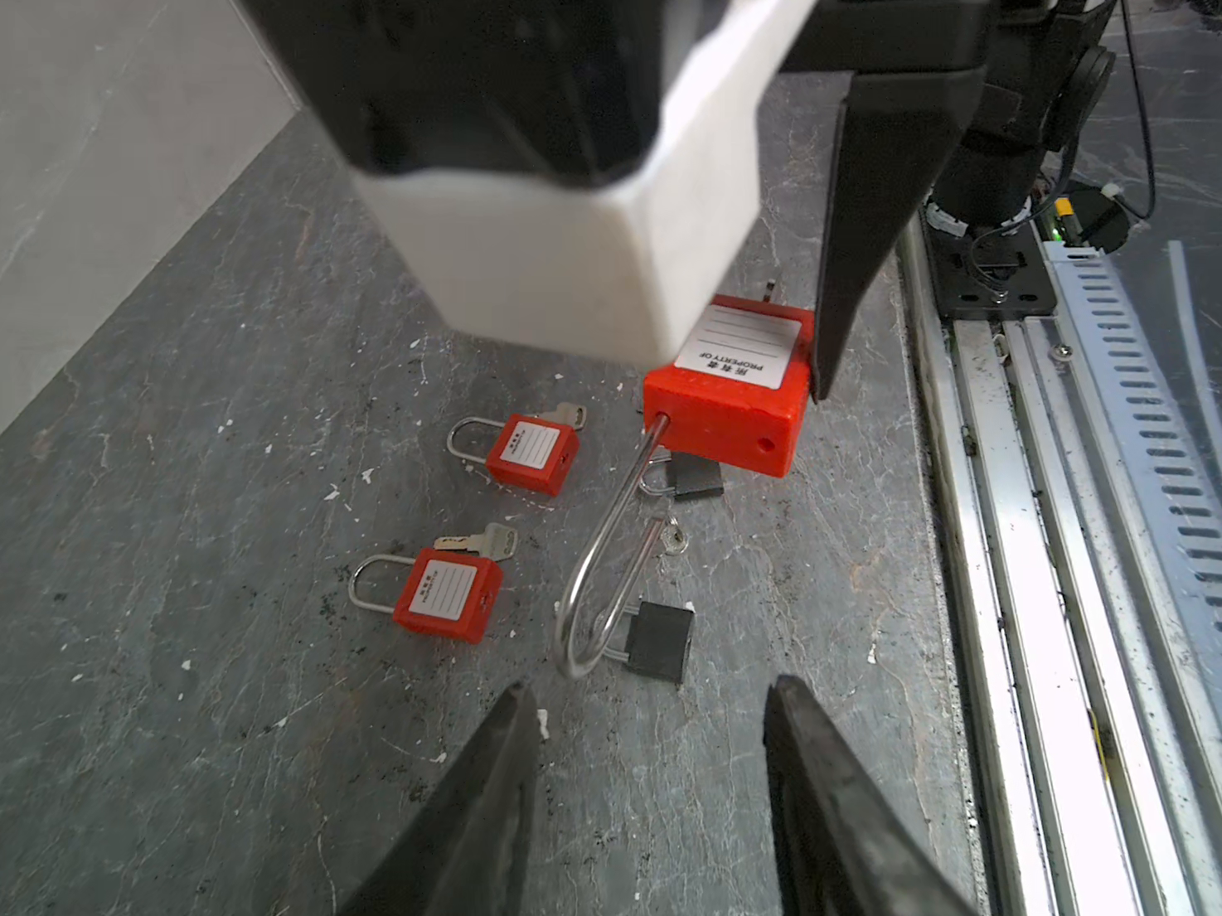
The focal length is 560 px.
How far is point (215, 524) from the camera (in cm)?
37.3
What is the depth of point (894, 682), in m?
0.26
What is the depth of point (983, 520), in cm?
30.5
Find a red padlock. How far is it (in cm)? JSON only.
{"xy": [731, 395], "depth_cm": 13.4}
